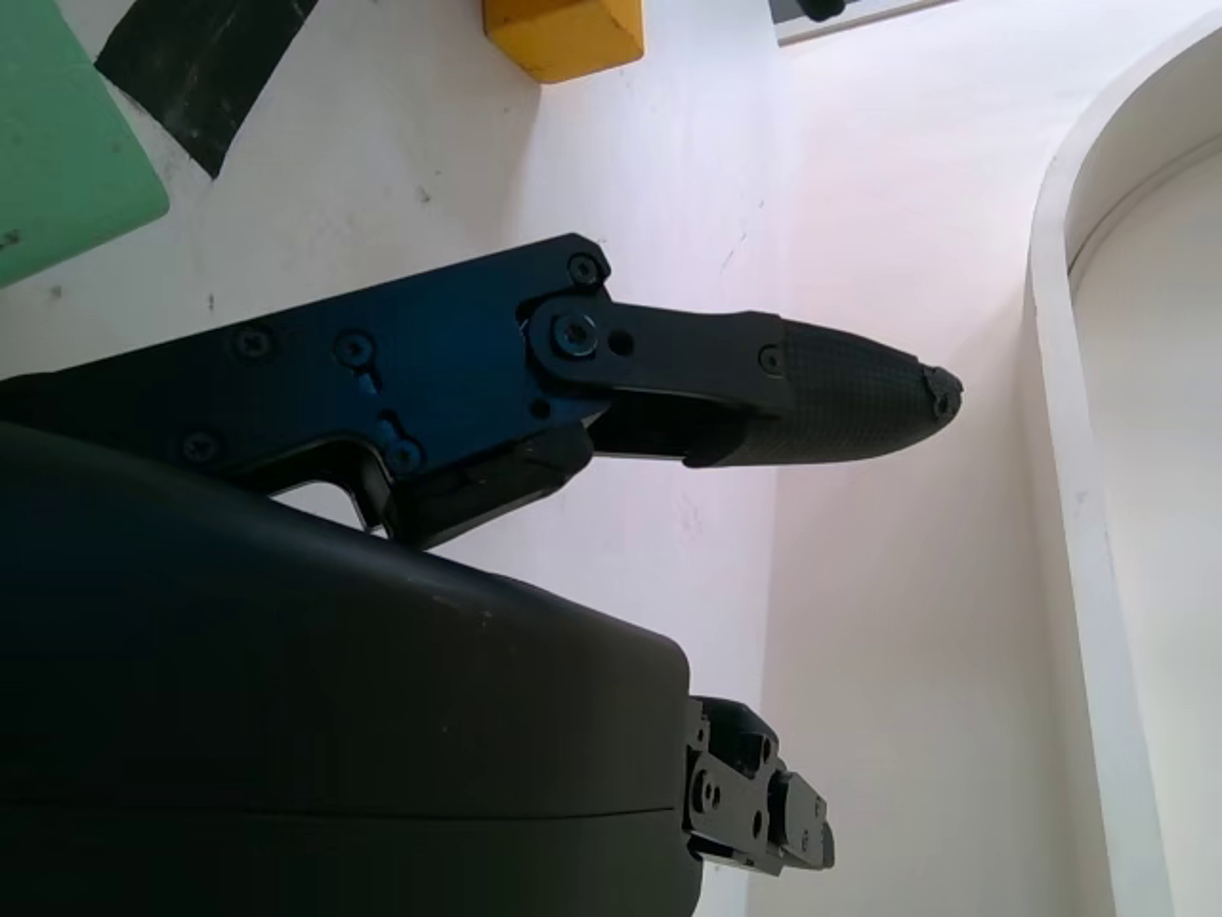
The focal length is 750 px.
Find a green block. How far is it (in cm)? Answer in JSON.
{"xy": [60, 151], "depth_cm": 10.2}
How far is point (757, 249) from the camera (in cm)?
59.4
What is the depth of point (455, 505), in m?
0.084
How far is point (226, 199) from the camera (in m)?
0.170
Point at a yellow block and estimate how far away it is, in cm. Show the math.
Position in the image: (560, 33)
Edges: (493, 42), (644, 42)
Size in pixels = 644 - 493 = 151 px
True size ≈ 5.5 cm
Distance = focal length × true size / size in pixels = 750 × 5.5 / 151 = 27.3 cm
